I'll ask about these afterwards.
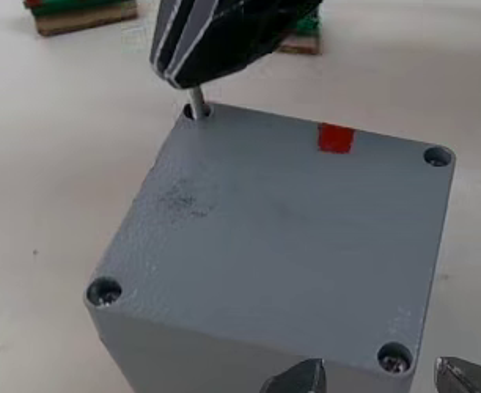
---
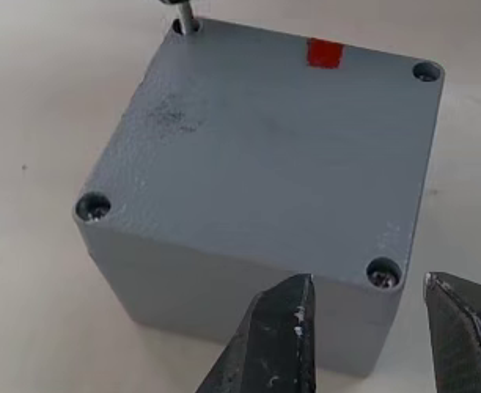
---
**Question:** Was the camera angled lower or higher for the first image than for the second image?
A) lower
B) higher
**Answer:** B)

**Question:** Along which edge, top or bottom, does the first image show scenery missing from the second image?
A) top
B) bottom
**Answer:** A)

